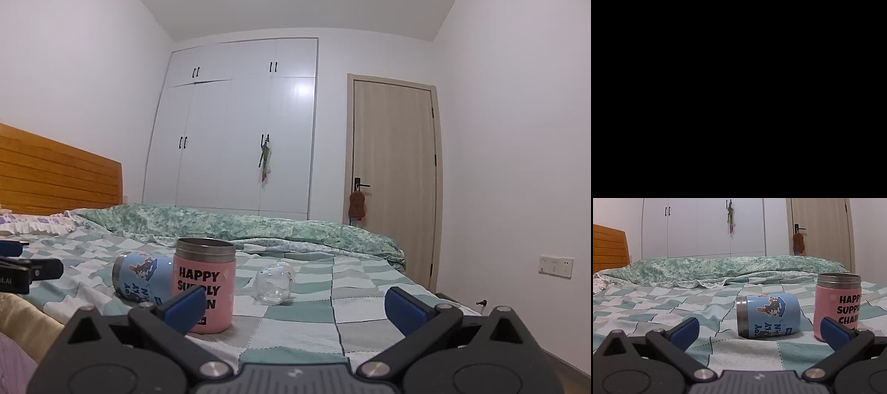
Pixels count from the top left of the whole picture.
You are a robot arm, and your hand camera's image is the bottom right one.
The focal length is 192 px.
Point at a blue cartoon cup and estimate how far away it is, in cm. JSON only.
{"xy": [769, 317], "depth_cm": 32.5}
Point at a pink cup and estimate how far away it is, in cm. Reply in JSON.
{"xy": [838, 305], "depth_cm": 27.9}
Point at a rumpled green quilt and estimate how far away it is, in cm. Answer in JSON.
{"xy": [723, 267], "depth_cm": 121.5}
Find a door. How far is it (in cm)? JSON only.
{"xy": [817, 211], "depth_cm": 236.5}
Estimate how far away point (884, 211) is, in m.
1.687
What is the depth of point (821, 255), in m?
2.391
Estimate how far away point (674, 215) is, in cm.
229.0
